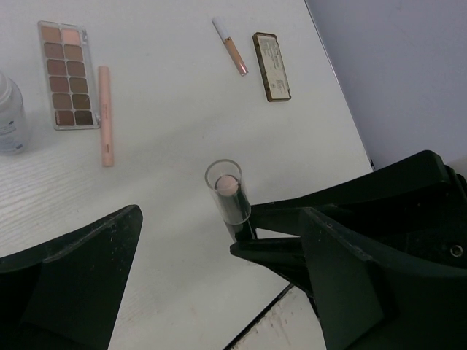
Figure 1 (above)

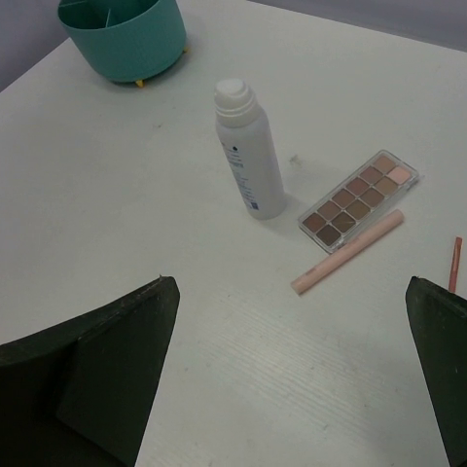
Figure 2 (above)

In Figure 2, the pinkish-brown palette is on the right.
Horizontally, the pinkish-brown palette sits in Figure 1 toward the left.
